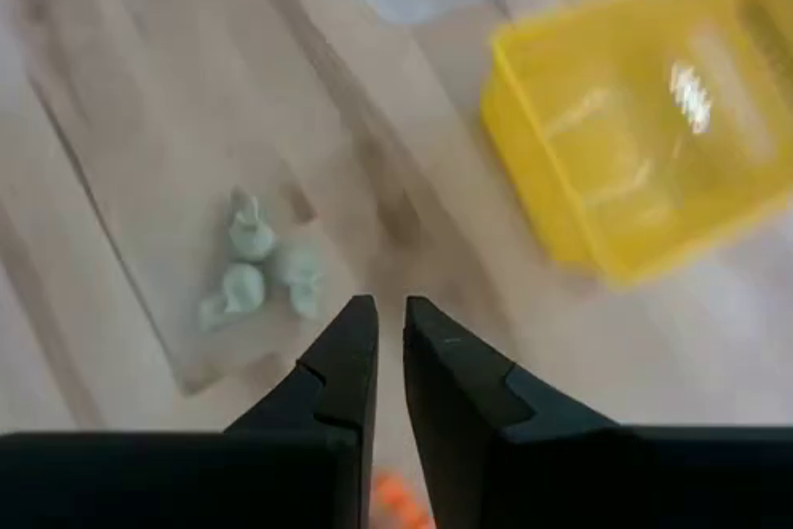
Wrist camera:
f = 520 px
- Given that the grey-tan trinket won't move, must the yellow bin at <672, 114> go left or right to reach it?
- Left.
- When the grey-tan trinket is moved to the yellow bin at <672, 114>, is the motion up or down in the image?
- Up.
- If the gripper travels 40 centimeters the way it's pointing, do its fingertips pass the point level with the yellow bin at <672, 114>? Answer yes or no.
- Yes.
